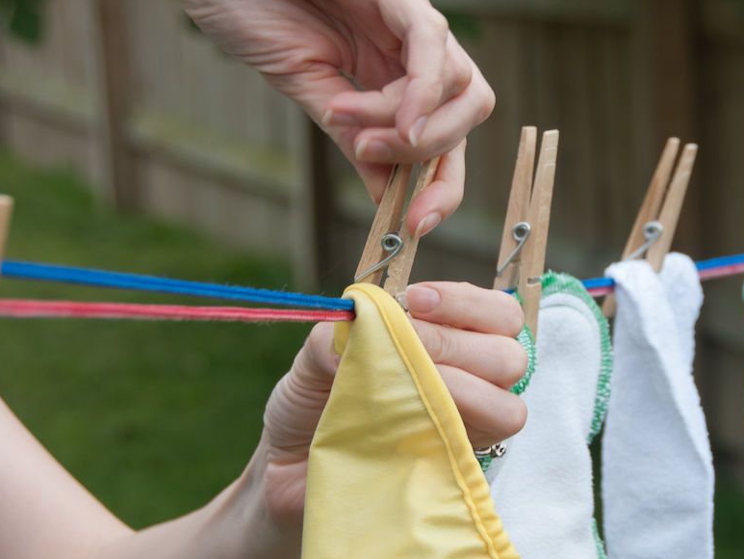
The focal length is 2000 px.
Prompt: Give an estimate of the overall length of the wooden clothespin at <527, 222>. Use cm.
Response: 8.2 cm

